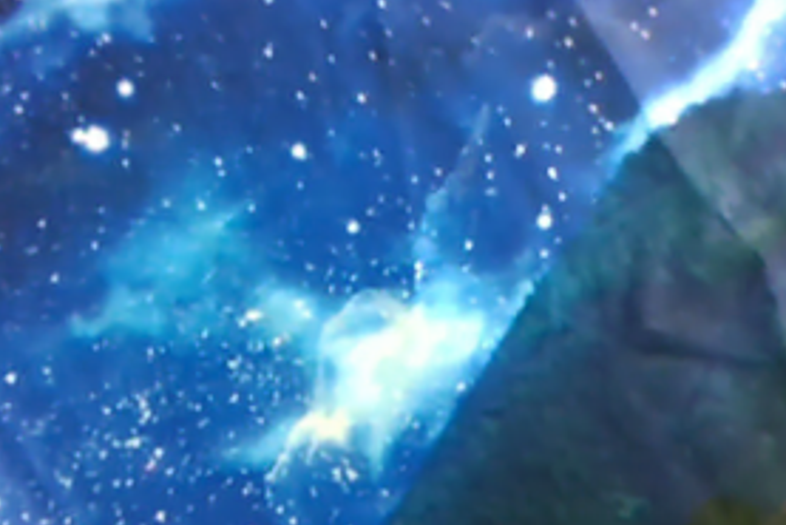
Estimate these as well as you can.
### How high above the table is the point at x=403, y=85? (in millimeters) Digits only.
0

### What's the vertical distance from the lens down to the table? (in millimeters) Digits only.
422

